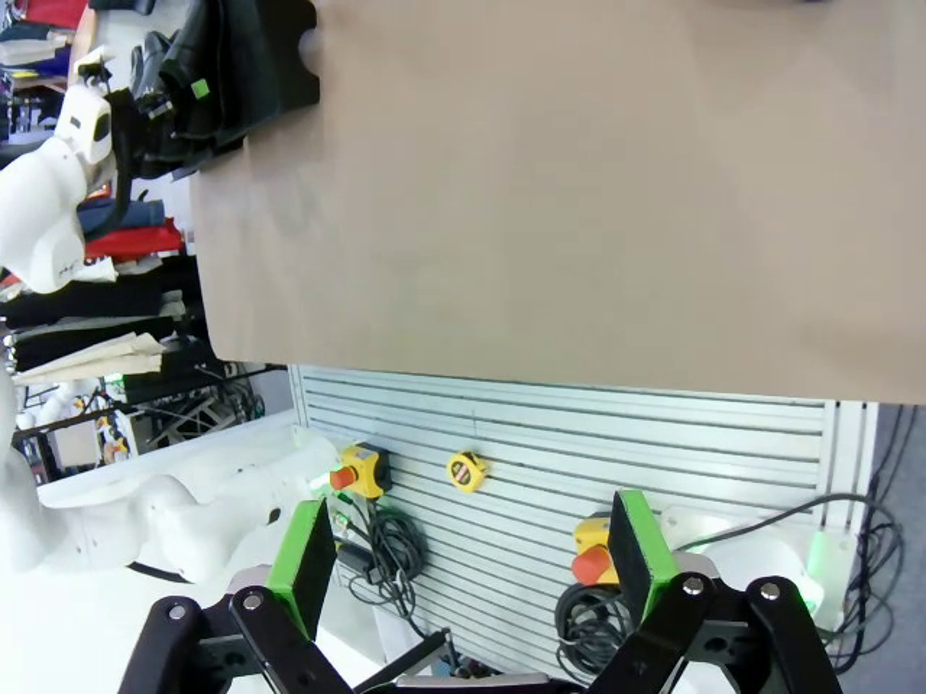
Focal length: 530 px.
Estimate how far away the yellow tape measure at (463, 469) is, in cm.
83.1
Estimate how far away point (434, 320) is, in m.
0.584
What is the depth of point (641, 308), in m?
0.422
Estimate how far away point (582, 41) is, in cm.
39.4
